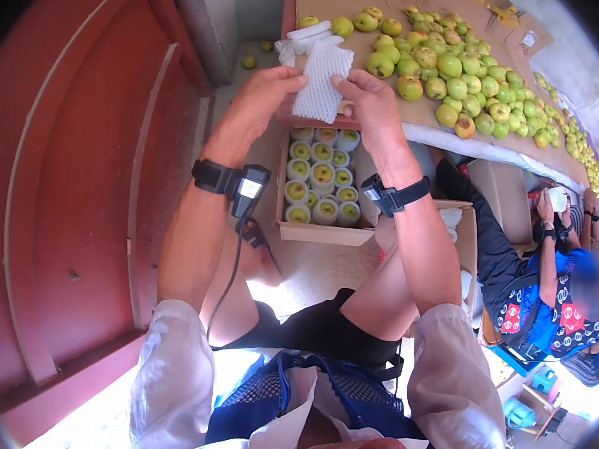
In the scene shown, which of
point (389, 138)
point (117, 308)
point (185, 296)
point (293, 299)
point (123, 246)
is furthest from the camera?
point (293, 299)

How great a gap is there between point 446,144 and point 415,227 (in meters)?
0.31

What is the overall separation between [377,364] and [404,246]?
29.6 centimetres

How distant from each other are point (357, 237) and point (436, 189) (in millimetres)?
487

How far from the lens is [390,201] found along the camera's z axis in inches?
11.40

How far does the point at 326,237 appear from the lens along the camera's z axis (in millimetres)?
606

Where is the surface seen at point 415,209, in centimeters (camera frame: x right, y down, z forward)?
(15.0, -2.0, 27.2)

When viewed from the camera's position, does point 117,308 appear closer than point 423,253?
No

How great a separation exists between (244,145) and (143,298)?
0.39m

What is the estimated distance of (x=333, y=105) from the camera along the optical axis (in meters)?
0.30

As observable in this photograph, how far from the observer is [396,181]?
0.899ft

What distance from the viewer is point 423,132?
42.9cm

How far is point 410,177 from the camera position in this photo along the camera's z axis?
0.26m

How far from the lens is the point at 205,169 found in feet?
0.83

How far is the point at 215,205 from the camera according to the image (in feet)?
0.91

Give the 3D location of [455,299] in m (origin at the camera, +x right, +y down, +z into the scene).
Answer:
(0.229, 0.107, 0.265)

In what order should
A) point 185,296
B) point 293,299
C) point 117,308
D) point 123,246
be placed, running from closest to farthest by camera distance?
point 185,296 < point 117,308 < point 123,246 < point 293,299

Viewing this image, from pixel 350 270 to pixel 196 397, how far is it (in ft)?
2.29

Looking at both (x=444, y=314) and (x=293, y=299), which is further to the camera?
(x=293, y=299)

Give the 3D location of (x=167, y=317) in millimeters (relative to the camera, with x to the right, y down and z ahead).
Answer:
(-162, 114, 233)

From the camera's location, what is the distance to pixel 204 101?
782 millimetres

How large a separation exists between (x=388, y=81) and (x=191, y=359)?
2.126 ft
